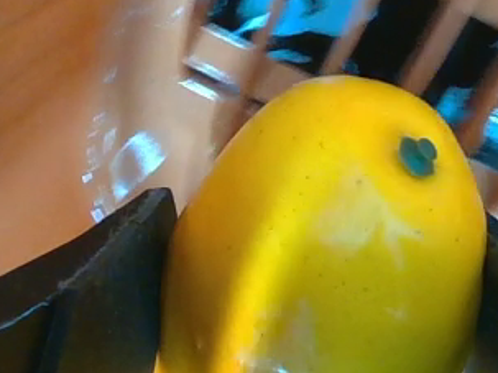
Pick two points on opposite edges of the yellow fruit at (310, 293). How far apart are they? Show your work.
Actual span ≈ 5.8 cm
Opposite edges: (166, 275), (476, 314)
Span in the image = √((476 − 166)² + (314 − 275)²) = 312 px
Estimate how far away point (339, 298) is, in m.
0.104
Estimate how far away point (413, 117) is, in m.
0.116
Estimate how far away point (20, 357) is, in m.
0.071
